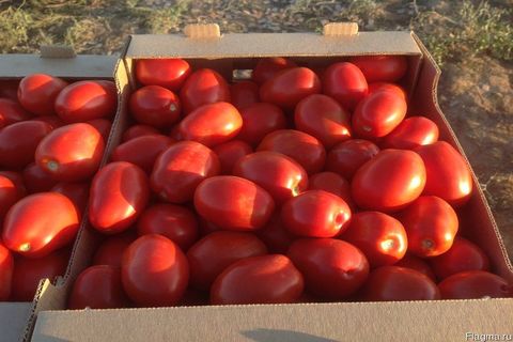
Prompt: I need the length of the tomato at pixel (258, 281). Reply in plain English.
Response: The maximum extent of the tomato at pixel (258, 281) is roughly 7.6 cm.

